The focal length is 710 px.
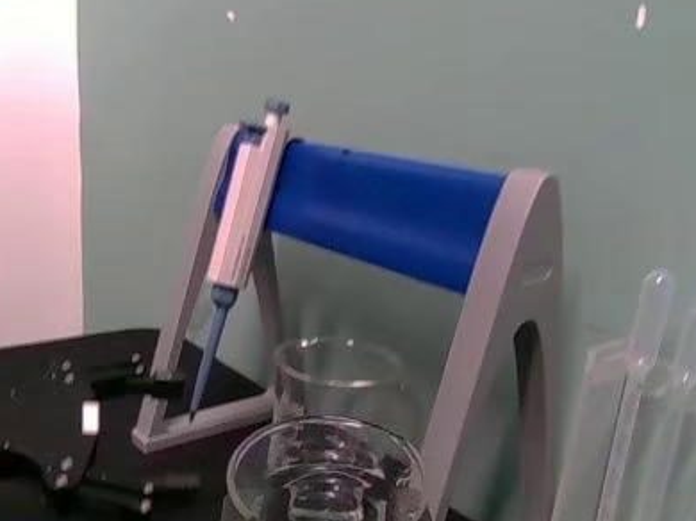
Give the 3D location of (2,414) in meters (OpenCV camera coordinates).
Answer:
(-0.176, 0.079, 0.341)

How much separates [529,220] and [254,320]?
421 mm

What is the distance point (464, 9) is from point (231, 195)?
208mm

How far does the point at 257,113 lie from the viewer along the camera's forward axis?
2.266 ft

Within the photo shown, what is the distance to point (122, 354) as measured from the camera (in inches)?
30.19

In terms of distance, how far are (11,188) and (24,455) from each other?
2.402 feet

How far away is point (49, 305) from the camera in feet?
3.40

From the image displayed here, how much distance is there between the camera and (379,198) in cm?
44.7

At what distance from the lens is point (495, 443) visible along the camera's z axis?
1.696ft

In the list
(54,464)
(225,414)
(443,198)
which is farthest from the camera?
(225,414)

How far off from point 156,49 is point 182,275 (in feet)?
1.25

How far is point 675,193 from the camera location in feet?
1.34

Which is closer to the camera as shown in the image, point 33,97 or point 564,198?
point 564,198

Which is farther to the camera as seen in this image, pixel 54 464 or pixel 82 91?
pixel 82 91

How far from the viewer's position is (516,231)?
0.37 m

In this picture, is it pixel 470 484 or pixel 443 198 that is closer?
pixel 443 198

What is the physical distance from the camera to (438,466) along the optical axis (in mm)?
376

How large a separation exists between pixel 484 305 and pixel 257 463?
0.23 m

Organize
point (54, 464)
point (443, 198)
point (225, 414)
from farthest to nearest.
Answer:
point (225, 414) > point (443, 198) > point (54, 464)

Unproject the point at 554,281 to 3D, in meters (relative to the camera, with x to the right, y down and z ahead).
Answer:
(0.113, 0.012, 0.396)

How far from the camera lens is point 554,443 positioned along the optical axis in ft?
1.50

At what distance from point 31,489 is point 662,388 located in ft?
1.40

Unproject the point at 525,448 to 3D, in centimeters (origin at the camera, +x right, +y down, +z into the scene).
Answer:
(11.4, 12.2, 45.7)
